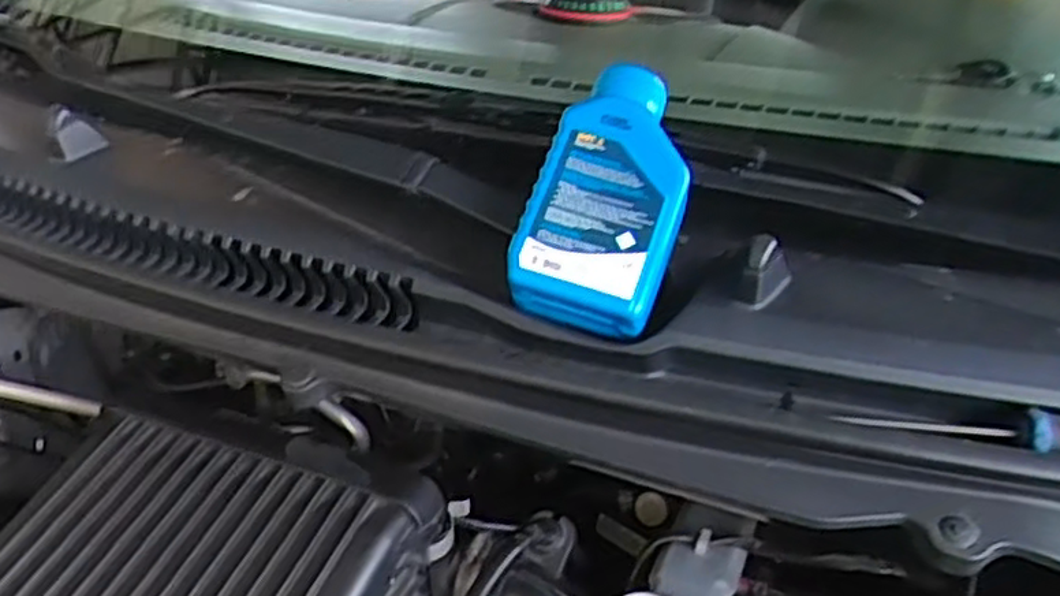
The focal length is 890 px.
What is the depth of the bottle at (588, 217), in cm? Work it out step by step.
Edge pixels: (651, 70), (566, 325)
Actual size: about 14.1 cm
Size in pixels = sqrt((651 - 566)^2 + (325 - 70)^2) = 269 px
Distance from the camera = focal length * actual size / size in pixels = 890 * 14.1 / 269 = 46.7 cm
